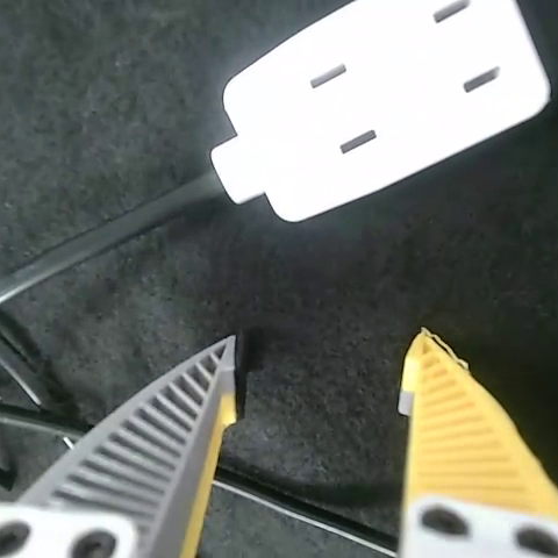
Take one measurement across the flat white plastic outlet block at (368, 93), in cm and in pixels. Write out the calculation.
Physical size ≈ 5.7 cm
Endpoints: (214, 166), (523, 21)
Size in pixels = √((523 − 214)² + (166 − 21)²) = 341 px
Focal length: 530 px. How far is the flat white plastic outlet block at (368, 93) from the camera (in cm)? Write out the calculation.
Depth = focal length × physical size / size in pixels = 530 × 5.7 / 341 = 8.9 cm
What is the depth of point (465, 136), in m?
0.091
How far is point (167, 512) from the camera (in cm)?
7.9
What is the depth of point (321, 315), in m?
0.123
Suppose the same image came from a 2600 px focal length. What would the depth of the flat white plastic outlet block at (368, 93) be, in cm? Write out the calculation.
Depth = focal length × physical size / size in pixels = 2600 × 5.7 / 341 = 43.5 cm
